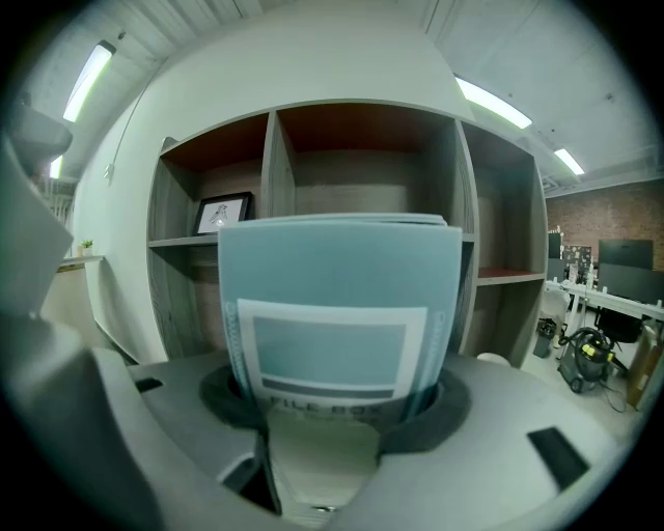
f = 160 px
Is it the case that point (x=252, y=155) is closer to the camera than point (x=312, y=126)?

nope

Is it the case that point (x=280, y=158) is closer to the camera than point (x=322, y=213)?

yep

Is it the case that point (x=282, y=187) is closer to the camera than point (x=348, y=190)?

yep

